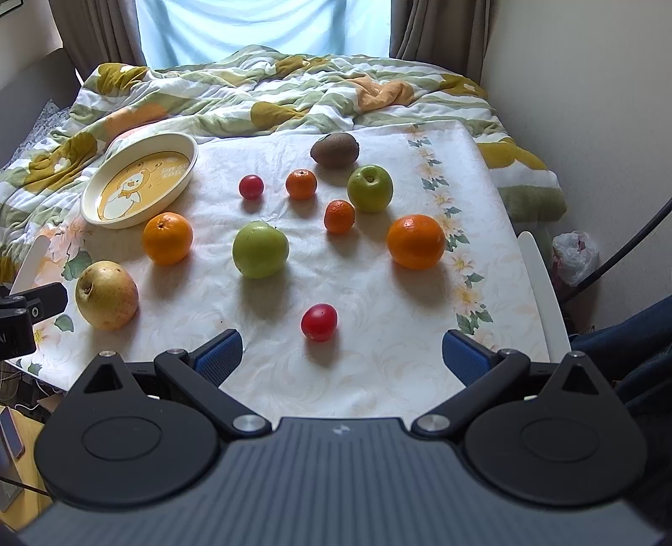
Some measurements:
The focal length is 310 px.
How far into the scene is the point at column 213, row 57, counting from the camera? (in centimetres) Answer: 130.1 cm
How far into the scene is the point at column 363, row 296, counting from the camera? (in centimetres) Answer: 29.3 cm
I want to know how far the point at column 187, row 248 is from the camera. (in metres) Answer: 0.303 m
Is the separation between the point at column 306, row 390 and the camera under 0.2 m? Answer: no
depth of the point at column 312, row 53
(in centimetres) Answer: 134.8 cm
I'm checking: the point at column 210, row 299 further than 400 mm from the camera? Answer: no
